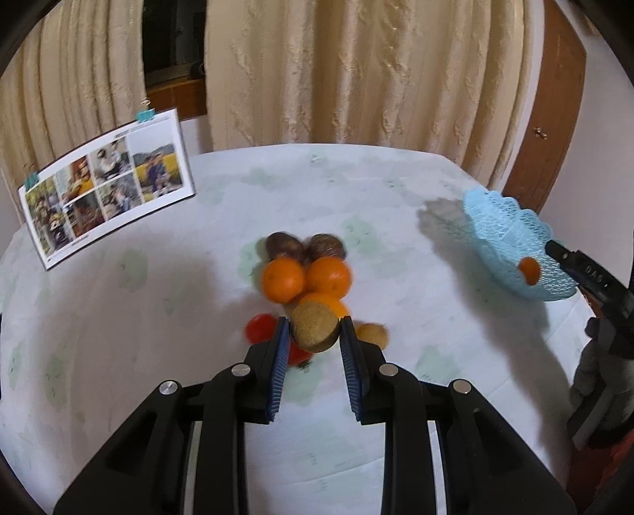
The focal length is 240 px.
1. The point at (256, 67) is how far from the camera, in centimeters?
46 cm
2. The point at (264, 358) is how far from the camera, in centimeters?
8 cm
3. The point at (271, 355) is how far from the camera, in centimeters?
9 cm
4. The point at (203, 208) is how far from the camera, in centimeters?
31 cm
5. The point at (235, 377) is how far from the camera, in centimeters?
7 cm
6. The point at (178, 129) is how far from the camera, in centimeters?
28 cm
